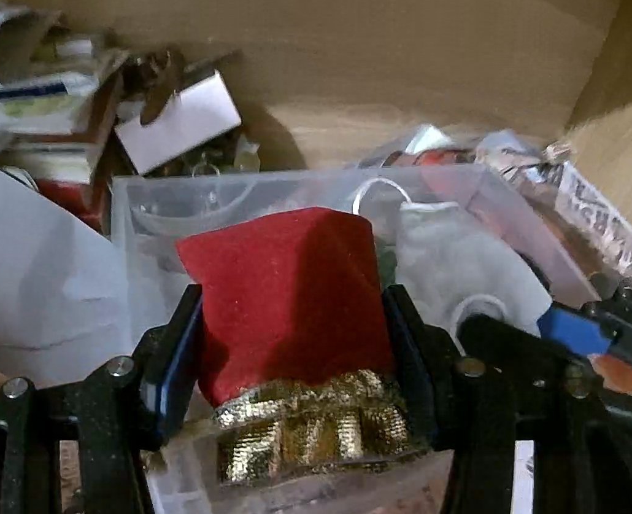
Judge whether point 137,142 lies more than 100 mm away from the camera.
yes
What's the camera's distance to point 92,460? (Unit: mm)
approximately 50 mm
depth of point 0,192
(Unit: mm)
approximately 129 mm
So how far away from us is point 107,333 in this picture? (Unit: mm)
approximately 183 mm
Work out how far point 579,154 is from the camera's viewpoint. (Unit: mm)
approximately 382 mm
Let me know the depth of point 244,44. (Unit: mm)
approximately 234 mm
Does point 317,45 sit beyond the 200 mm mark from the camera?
yes
